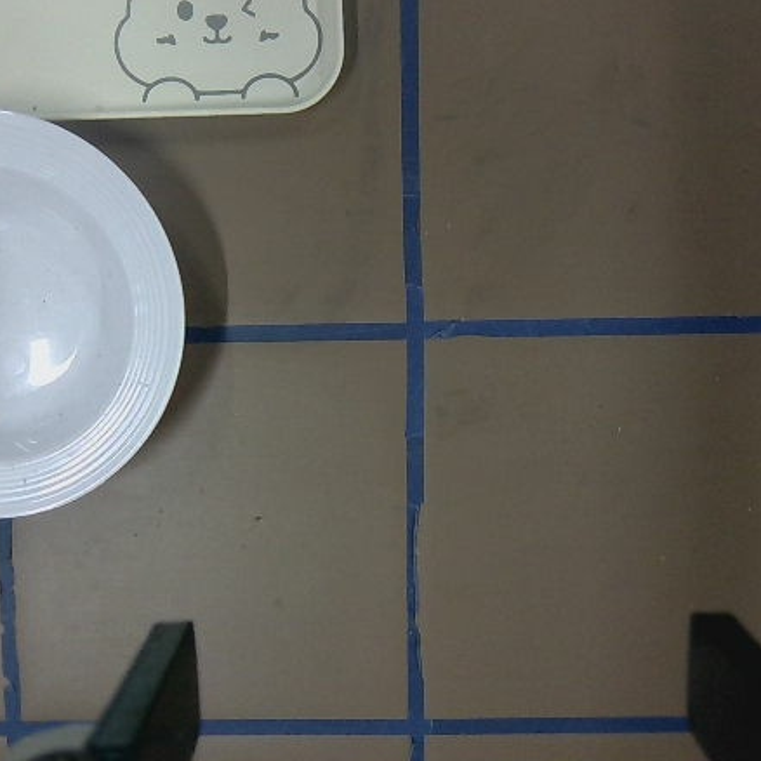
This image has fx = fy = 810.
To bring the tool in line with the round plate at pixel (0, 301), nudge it left.
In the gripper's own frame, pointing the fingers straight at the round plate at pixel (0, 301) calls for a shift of 23.0 centimeters to the left and 4.8 centimeters up.
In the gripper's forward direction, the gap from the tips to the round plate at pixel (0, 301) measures 31.2 centimeters.
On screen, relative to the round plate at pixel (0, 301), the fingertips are lower.
